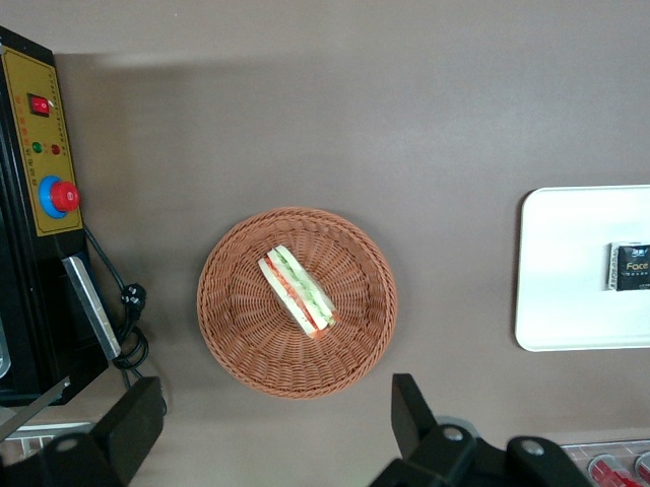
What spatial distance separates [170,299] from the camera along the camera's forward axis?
63.1 centimetres

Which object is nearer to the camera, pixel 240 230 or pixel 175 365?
pixel 240 230

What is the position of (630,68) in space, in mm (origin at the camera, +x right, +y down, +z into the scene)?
(442, -264, 574)

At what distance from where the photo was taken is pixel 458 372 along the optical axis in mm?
654

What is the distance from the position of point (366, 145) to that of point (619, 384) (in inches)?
22.84

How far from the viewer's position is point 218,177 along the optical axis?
1.963 feet

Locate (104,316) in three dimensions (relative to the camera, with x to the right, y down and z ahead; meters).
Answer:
(-0.308, 0.093, 0.539)

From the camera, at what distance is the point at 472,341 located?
2.116 ft

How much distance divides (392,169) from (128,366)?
52.2 centimetres

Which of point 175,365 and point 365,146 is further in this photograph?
point 175,365

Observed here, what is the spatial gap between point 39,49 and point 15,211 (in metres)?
0.232

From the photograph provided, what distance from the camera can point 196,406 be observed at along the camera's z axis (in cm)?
66.3

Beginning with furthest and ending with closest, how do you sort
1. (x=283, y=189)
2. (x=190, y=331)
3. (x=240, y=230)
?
1. (x=190, y=331)
2. (x=283, y=189)
3. (x=240, y=230)

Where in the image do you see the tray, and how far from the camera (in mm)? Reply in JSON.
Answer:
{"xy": [568, 270], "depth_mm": 623}

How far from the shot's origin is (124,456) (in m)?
0.115

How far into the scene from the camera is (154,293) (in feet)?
2.064

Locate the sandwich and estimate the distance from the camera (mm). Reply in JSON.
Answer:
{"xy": [296, 291], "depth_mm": 536}

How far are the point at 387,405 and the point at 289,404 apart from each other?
16.5 cm

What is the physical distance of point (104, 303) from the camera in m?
0.619
